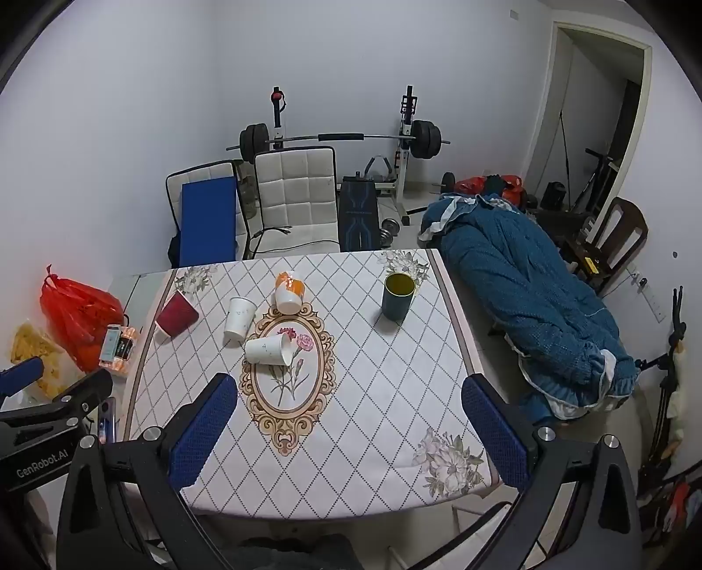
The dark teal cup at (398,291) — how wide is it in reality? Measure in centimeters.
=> 6.3
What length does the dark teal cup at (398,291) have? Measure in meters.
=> 0.114
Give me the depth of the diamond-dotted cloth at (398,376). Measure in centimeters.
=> 56.0
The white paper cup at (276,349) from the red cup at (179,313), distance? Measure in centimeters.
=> 29.5
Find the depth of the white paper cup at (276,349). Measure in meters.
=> 0.526
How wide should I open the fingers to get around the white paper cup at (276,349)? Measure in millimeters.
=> 58
